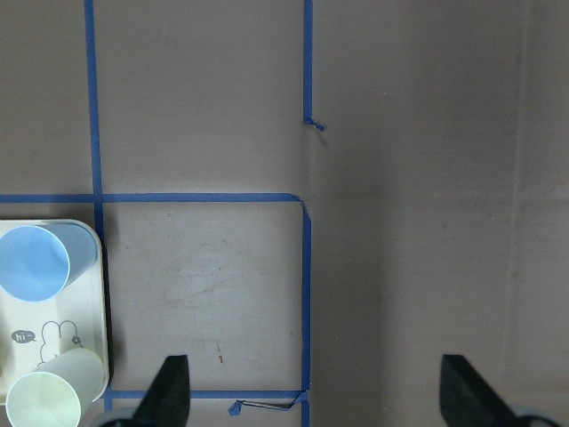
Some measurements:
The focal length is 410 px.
- If the image were rotated by four quarter turns, would the blue cup at x=36, y=263 sit on the left or right?
(1) left
(2) right
- 1
- Taking the top-left corner as the origin, which would have the maximum y pixel coordinate, the white cup at x=50, y=400 or the blue cup at x=36, y=263?
(1) the blue cup
(2) the white cup
- 2
- To place a caption next to the white cup at x=50, y=400 inside the gap between the white cup at x=50, y=400 and the gripper, should it sit to the right or left of the white cup at x=50, y=400?
(1) right
(2) left
- 1
- Were the photo printed and hung upside down on a wall, which of the white cup at x=50, y=400 or the blue cup at x=36, y=263 would be seen nearer the ceiling?
(1) the blue cup
(2) the white cup
- 2
